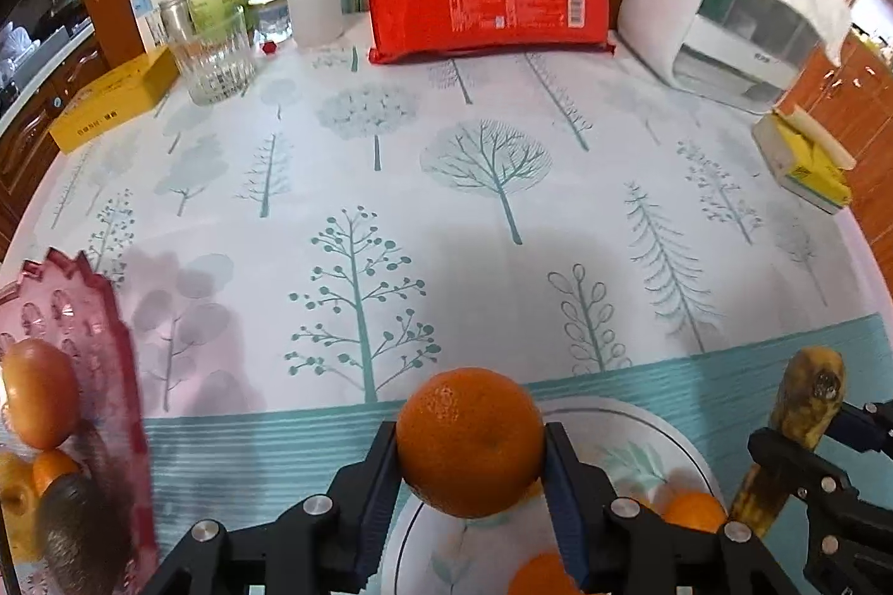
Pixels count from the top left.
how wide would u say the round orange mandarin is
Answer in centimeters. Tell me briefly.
Close to 4.0cm.

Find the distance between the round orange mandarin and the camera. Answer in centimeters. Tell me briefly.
About 9.5cm.

